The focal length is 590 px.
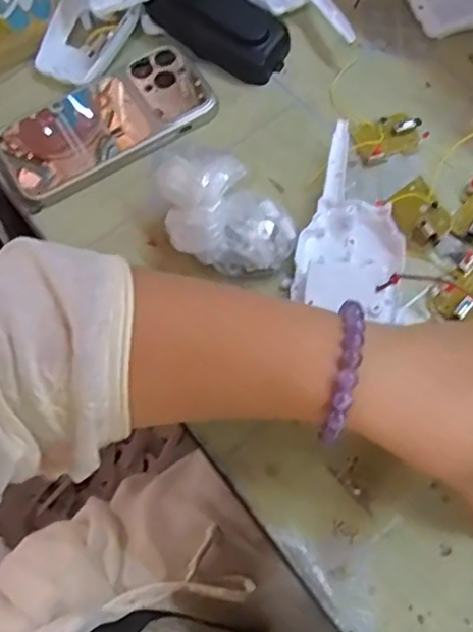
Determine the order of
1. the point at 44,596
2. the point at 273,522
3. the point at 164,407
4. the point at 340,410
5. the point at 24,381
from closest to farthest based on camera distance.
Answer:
1. the point at 340,410
2. the point at 24,381
3. the point at 164,407
4. the point at 273,522
5. the point at 44,596

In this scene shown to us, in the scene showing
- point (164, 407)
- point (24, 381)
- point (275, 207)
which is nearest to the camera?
point (24, 381)

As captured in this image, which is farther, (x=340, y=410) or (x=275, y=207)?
(x=275, y=207)

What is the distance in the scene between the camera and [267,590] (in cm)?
42.7

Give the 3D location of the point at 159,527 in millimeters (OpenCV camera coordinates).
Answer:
(-55, 154, 444)

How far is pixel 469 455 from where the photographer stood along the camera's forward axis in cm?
24.1

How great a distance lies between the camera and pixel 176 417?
286 mm

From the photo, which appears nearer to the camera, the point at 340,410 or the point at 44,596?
the point at 340,410

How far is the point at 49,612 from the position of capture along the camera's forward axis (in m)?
0.401

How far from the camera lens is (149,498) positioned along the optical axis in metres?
0.477

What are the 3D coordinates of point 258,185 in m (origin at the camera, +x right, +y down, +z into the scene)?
(0.015, -0.088, 0.396)

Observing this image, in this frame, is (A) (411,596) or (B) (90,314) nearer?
(B) (90,314)

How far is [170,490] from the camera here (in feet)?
1.549

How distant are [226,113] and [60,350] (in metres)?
0.241

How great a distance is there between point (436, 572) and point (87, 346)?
205 millimetres

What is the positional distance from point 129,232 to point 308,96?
6.40 inches

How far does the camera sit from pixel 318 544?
12.03 inches

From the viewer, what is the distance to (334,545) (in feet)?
0.999

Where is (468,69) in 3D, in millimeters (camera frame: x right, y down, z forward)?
(168, -178, 410)

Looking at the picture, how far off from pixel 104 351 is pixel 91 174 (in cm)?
19.9

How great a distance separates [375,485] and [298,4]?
13.60 inches

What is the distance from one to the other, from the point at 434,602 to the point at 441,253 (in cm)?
19.7

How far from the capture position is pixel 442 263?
35.5 centimetres
